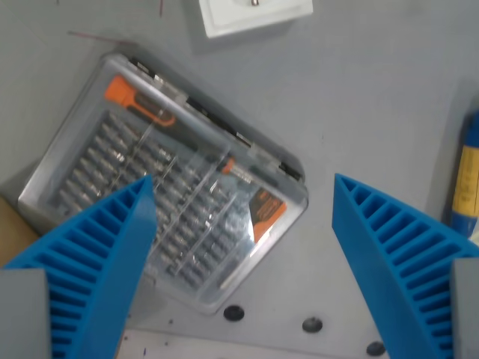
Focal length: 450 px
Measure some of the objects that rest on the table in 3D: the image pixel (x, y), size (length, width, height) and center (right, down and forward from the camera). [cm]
clear plastic screwdriver case: [223, 203], [16.8, 14.5, 2.5], [-5.5, 1.3, 33.3] cm

